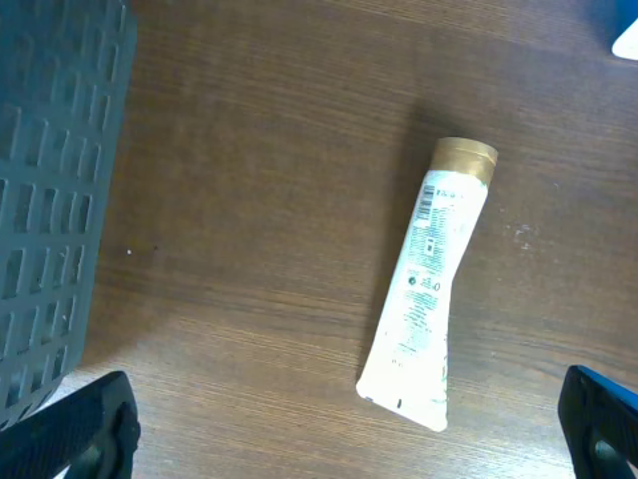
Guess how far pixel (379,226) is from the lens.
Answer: 13.9 inches
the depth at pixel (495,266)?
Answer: 13.7 inches
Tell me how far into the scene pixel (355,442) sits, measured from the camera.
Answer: 13.9 inches
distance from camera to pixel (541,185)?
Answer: 13.7 inches
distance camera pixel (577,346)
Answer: 13.5 inches
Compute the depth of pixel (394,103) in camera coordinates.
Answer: 14.0 inches
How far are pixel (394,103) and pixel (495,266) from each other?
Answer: 6.3 inches
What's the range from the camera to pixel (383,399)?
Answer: 13.0 inches
